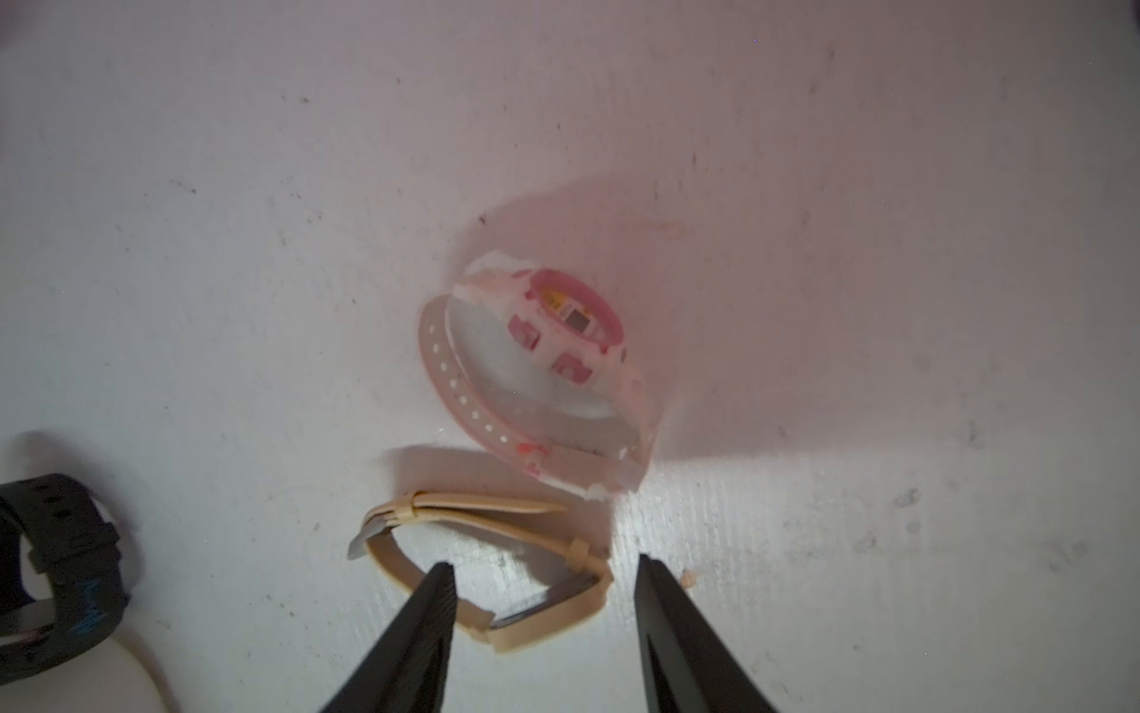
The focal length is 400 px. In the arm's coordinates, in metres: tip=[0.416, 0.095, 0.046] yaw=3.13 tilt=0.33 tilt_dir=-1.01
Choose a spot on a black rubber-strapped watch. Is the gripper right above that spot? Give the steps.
Black rubber-strapped watch: at (89, 595)
Spot straight below the gripper: (576, 503)
Error right in the picture ≈ -0.184 m
Error up in the picture ≈ -0.046 m
Picture right, in the arm's axes = (cos(yaw), sin(yaw)) = (cos(3.13), sin(3.13)) = (-1.000, 0.012)
Picture up, in the arm's axes = (-sin(yaw), cos(yaw)) = (-0.012, -1.000)
Move = error right × picture right + error up × picture up = -0.184 × (-1.000, 0.012) + (-0.046) × (-0.012, -1.000) = (0.185, 0.044) m
New position = tip + move = (0.416, 0.095) + (0.185, 0.044) = (0.601, 0.139) m
Distance to move = √(0.185² + 0.044²) = 0.190 m
Lined up (within 0.02 m)? 0.190 ≥ 0.02, so no
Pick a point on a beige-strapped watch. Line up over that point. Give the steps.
Beige-strapped watch: at (572, 600)
Spot straight below the gripper: (576, 503)
Error right in the picture ≈ 0.000 m
Error up in the picture ≈ -0.025 m
Picture right, in the arm's axes = (cos(yaw), sin(yaw)) = (cos(3.13), sin(3.13)) = (-1.000, 0.012)
Picture up, in the arm's axes = (-sin(yaw), cos(yaw)) = (-0.012, -1.000)
Move = error right × picture right + error up × picture up = 0.000 × (-1.000, 0.012) + (-0.025) × (-0.012, -1.000) = (0.000, 0.025) m
New position = tip + move = (0.416, 0.095) + (0.000, 0.025) = (0.416, 0.120) m
Distance to move = √(0.000² + 0.025²) = 0.025 m
Lined up to begin with (within 0.02 m)? 0.025 ≥ 0.02, so no
